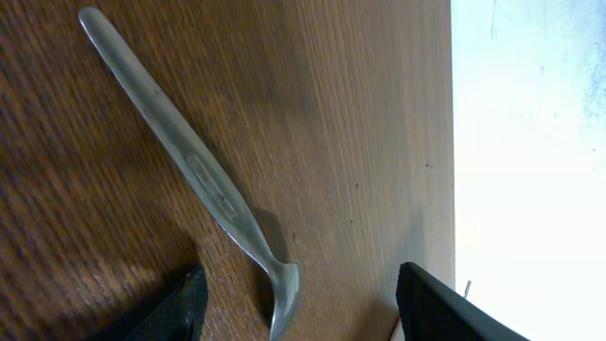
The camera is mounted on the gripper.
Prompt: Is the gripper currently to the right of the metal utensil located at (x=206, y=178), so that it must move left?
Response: yes

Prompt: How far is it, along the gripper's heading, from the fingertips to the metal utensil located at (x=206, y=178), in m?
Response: 0.008 metres

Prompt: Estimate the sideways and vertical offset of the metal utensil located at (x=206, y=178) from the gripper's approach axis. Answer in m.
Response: left 0.027 metres / up 0.031 metres

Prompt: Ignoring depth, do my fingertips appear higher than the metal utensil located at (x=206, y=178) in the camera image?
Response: no

